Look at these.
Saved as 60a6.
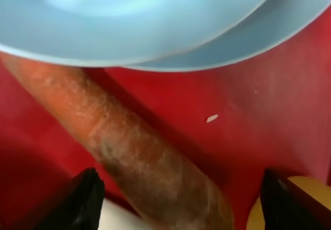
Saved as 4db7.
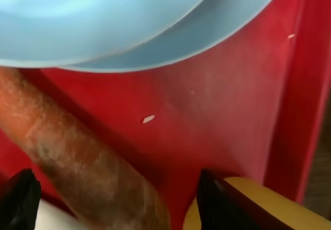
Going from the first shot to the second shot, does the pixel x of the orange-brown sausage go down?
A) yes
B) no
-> A)
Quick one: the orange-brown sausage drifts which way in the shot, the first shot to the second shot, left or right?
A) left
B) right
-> A)
